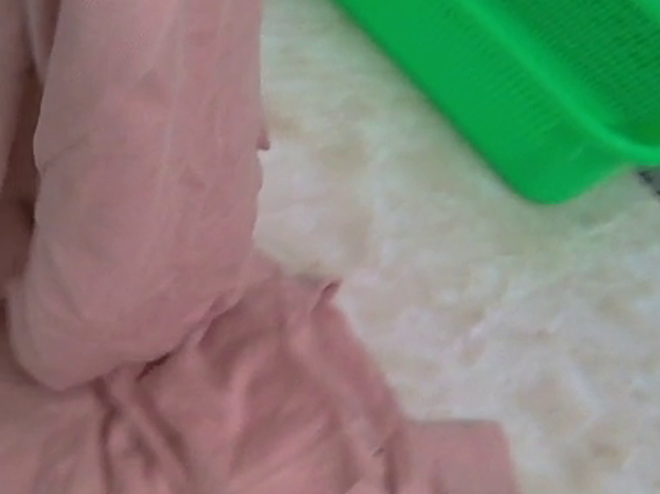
So how far away from us is the green basket at pixel (537, 32) in this picture? In centimetres, please. No need to be exact.
75 centimetres
How far is the pink t-shirt at pixel (150, 401) from where the picture was taken? In centimetres, please. No need to be exact.
32 centimetres
How far apart are the pink t-shirt at pixel (150, 401) and the green basket at pixel (537, 32) in real space, point to point? In centimetres, please. No need to be exact.
60 centimetres
Depth order question: does the surface at (597, 213) come after the surface at (513, 74) going away from the camera? Return a boolean.
true
Check whether the distance from the camera to the surface at (606, 352) is below 34 centimetres. Return a boolean.
false
